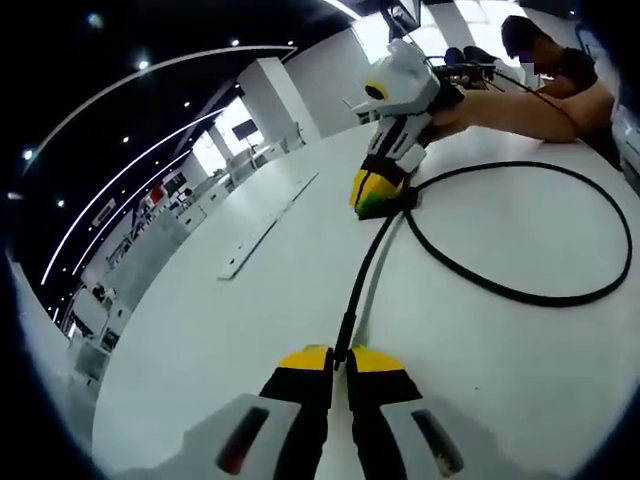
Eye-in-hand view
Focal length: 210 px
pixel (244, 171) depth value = 2298 millimetres
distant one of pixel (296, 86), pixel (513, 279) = Pixel (296, 86)
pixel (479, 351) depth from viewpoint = 85 millimetres
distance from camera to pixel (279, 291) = 198 millimetres
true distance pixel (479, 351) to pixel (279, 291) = 176 millimetres
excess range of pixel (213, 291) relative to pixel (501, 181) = 95 millimetres
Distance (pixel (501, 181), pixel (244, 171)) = 2640 millimetres
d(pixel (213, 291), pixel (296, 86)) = 5719 millimetres
